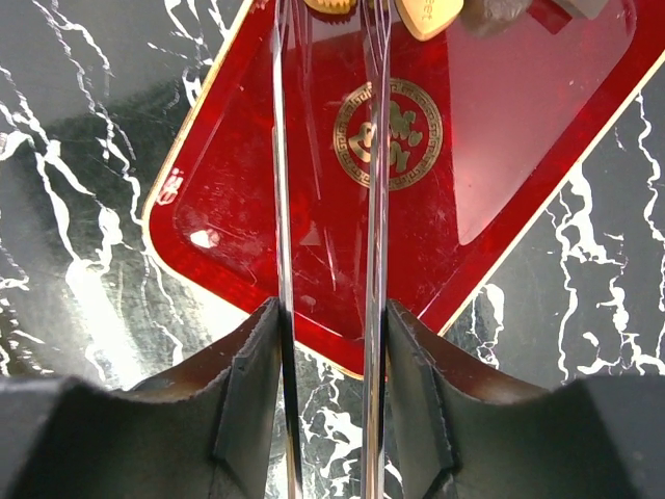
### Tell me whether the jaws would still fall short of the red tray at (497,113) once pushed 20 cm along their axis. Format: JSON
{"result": false}

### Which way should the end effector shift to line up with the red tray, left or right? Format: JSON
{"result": "right"}

